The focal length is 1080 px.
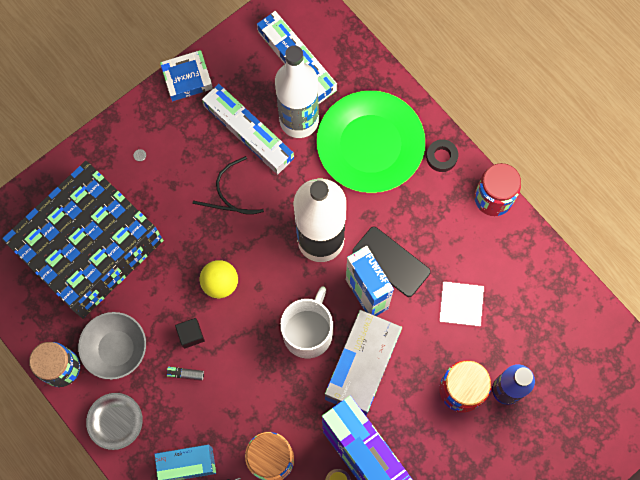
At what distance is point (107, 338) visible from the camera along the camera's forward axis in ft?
6.48

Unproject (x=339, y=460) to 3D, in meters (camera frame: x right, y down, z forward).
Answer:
(0.035, 0.393, 1.920)

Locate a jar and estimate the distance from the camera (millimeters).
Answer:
(54, 364), 1869 millimeters

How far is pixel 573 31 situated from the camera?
115.87 inches

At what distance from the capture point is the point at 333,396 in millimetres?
1860

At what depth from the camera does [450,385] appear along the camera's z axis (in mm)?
1852

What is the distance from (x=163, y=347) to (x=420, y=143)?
618 mm

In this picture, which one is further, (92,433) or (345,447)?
(92,433)

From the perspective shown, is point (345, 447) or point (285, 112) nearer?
point (345, 447)

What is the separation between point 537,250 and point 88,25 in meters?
1.53

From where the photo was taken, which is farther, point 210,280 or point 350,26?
point 350,26

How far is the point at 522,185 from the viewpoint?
2.83 meters

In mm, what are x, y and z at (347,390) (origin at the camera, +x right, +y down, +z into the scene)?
(48, 260, 1862)

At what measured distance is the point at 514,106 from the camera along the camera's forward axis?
288.8 centimetres

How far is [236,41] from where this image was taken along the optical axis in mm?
2131

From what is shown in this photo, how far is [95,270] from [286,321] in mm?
354

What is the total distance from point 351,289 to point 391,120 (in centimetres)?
34.2

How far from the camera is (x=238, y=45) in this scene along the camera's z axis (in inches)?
83.81
